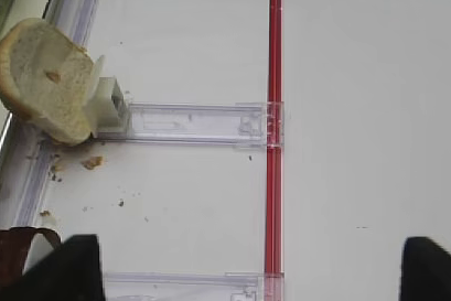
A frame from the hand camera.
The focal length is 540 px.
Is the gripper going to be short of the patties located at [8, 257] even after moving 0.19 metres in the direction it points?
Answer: No.
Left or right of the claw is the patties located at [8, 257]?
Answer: Left.
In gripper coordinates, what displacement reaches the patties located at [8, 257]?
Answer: Left: 0.128 metres, then down: 0.094 metres, then forward: 0.144 metres.
